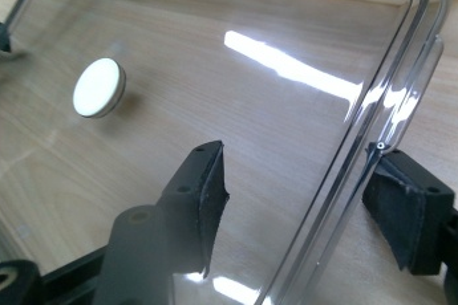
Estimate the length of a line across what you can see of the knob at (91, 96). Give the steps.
Actual size ~ 3.7 cm
Edges: (76, 112), (121, 67)
Apparent size = sqrt((121 - 76)**2 + (112 - 67)**2) = 64 px
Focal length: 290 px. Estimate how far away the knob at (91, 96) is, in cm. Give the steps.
Distance = focal length * actual size / apparent size = 290 * 3.7 / 64 = 16.8 cm
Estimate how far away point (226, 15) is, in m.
0.18
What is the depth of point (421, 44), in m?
0.13
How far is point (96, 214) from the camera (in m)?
0.15
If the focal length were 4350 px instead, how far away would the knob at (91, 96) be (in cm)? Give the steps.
Distance = focal length * actual size / apparent size = 4350 * 3.7 / 64 = 251.5 cm
